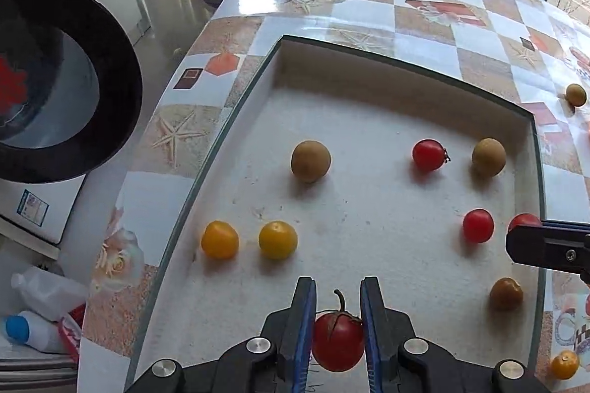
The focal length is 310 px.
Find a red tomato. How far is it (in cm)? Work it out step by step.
Location: (429, 154)
Endpoints: (420, 141), (437, 168)
Span in the image = sqrt((437 - 420)^2 + (168 - 141)^2) = 32 px
Actual span ≈ 2.1 cm
Depth = focal length * actual span / span in the image = 310 * 2.1 / 32 = 20.3 cm
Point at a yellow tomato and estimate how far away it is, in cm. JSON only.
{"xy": [219, 240], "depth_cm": 16.2}
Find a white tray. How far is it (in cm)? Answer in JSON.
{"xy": [379, 220], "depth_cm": 19.1}
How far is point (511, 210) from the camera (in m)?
0.206
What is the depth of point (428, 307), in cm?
17.3
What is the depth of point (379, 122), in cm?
22.2
